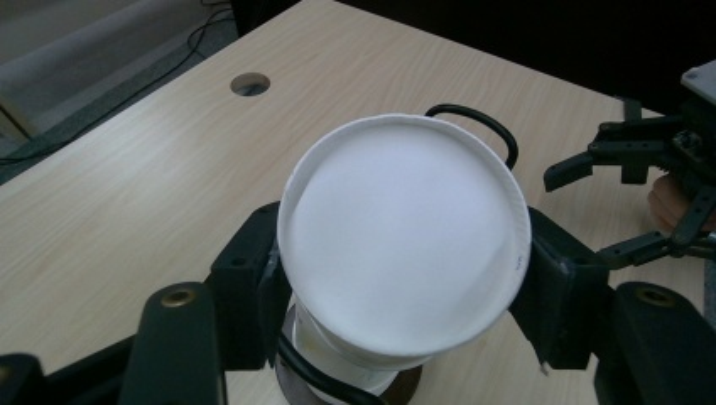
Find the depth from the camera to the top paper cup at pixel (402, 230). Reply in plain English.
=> Along the camera's viewing axis, the top paper cup at pixel (402, 230) is 7.9 centimetres out.
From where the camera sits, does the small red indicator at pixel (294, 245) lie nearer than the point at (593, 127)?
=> I can't see the small red indicator here.
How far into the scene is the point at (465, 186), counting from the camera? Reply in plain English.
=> In camera coordinates, the point at (465, 186) has a depth of 8.2 centimetres.
